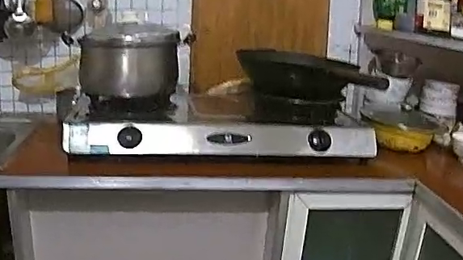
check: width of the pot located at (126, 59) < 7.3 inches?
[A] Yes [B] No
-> [B] No
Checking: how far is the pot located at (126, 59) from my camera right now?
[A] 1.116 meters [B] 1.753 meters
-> [A] 1.116 meters
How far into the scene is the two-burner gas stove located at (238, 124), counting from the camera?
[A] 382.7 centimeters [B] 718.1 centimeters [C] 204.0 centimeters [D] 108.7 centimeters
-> [D] 108.7 centimeters
